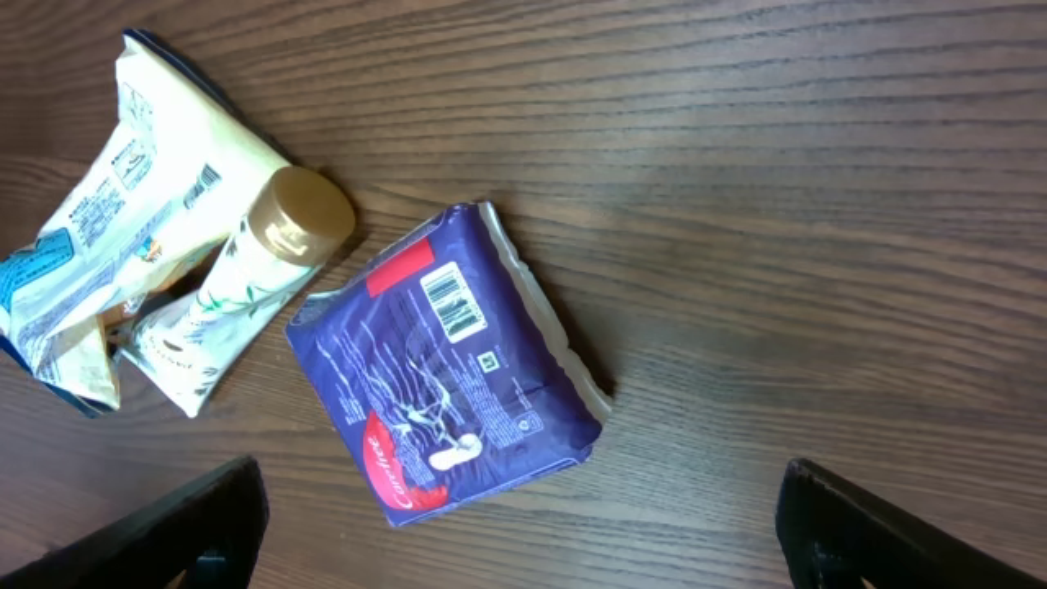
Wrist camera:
teleop here, will the purple pack located at 467,406 fit between the pads at 20 centimetres open?
yes

In terms of depth, which comes first from the camera: the packet located at 154,206 or the purple pack located at 467,406?
The purple pack is nearer.

The purple pack located at 467,406 from the packet located at 154,206, distance? I need it in cm. Round it.
I'd say 22 centimetres.

